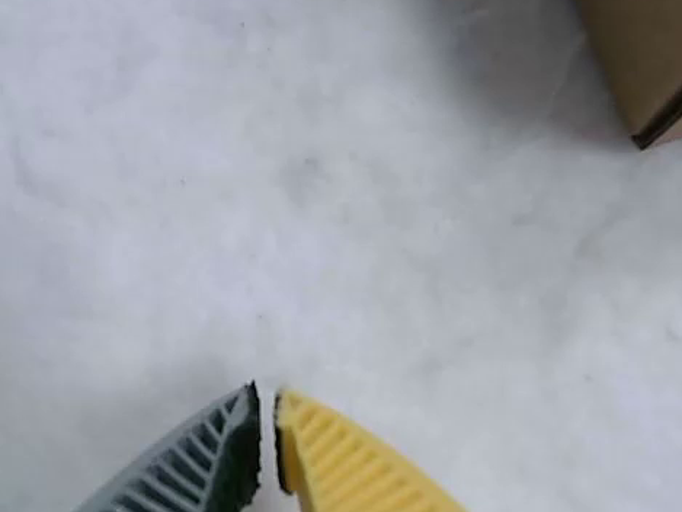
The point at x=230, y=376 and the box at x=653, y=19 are 132 millimeters apart.
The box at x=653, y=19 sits 156 millimeters from the camera.
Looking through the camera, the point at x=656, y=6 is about 154 millimeters away.
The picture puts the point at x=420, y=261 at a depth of 174 millimeters.
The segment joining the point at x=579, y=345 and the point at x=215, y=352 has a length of 93 millimeters.
